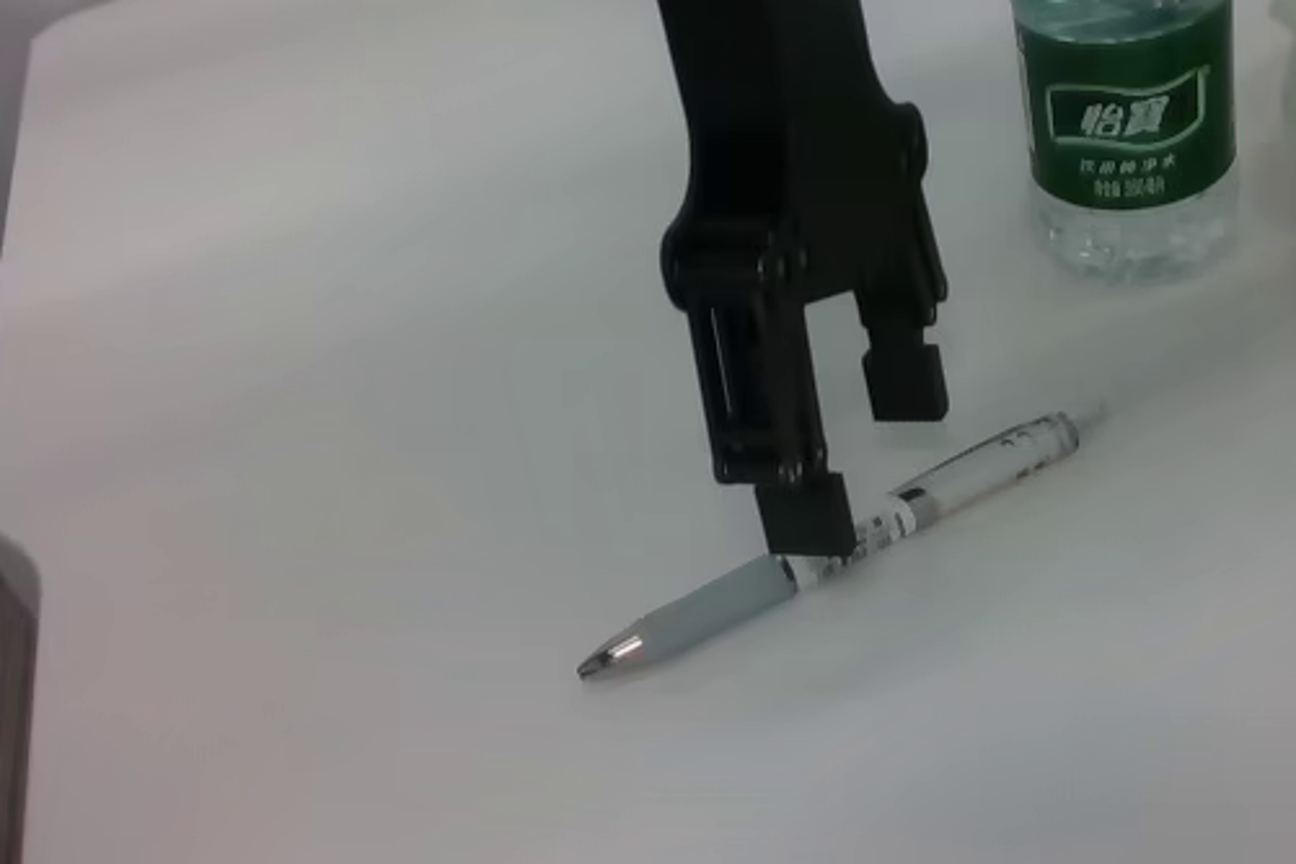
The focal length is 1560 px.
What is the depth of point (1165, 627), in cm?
35.9
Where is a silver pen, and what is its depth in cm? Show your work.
Pixel: (1043, 443)
Edge pixels: (584, 677), (1101, 411)
Size in the image = √((1101 - 584)² + (677 - 411)²) = 581 px
Actual size ≈ 15.2 cm
Distance from the camera = focal length · actual size / size in the image = 1560 · 15.2 / 581 = 40.8 cm
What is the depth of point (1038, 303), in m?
0.464
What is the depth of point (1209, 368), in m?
0.427
